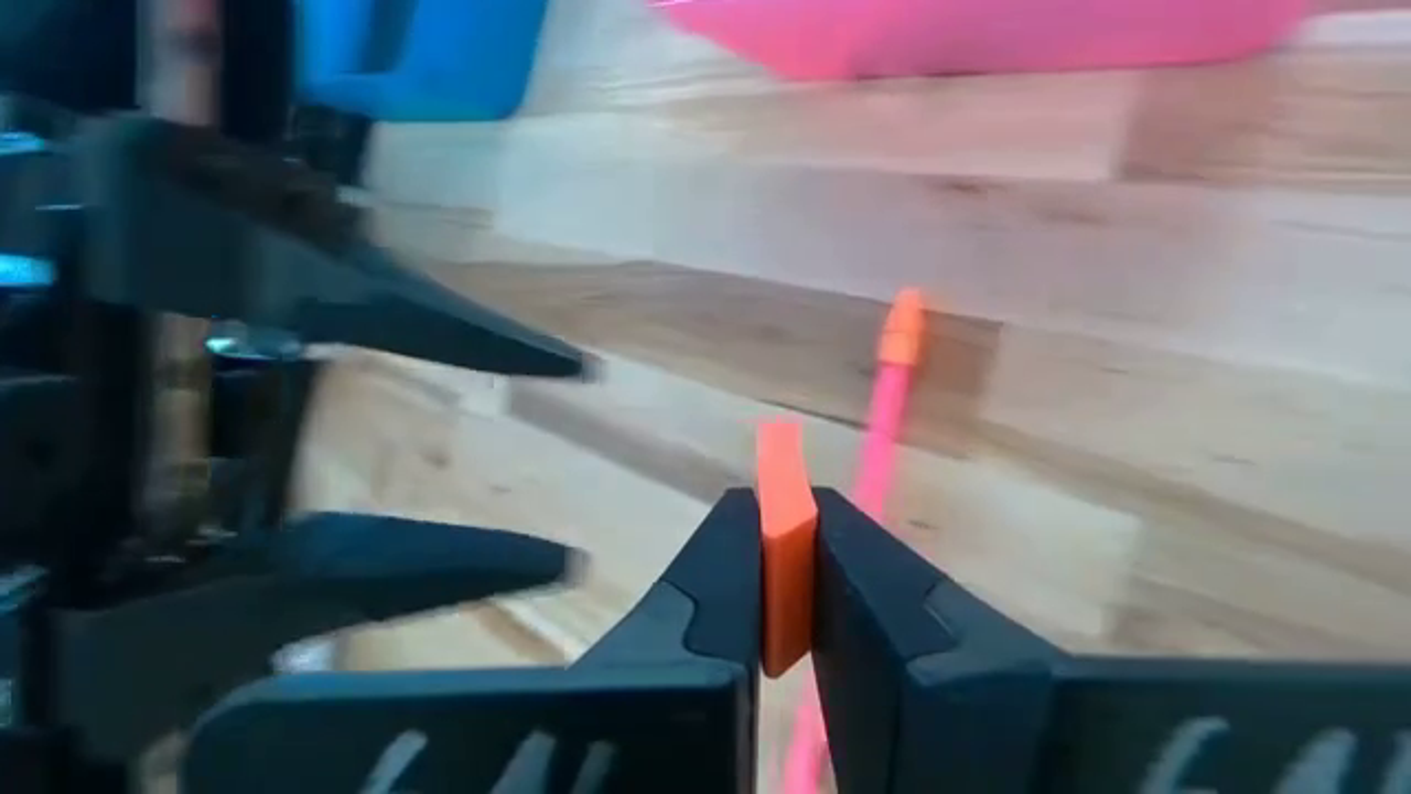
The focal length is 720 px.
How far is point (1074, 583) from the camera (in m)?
0.196
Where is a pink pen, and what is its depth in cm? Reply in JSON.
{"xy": [898, 345], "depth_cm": 22.9}
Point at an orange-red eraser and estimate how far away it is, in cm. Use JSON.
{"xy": [781, 473], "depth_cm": 10.8}
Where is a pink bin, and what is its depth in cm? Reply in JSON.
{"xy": [821, 40], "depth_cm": 23.3}
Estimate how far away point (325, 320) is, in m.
0.130
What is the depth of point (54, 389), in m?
0.117
